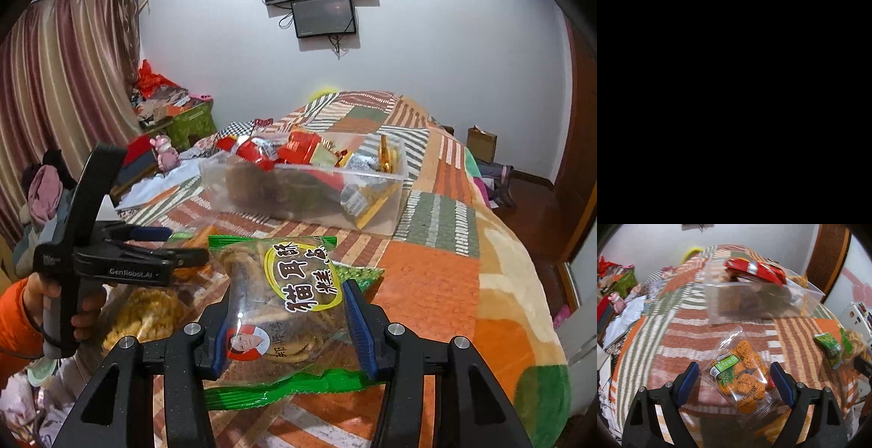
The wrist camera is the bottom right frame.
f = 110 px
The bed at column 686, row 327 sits 7 inches from the camera.
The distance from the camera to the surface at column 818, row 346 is 6 inches.
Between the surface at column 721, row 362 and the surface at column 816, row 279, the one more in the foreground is the surface at column 721, row 362.
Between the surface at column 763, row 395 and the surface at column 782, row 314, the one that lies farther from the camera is the surface at column 782, row 314.
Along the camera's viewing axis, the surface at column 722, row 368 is 4 inches out.
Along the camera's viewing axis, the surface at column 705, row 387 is 5 inches out.
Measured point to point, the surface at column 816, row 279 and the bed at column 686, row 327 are 91 inches apart.
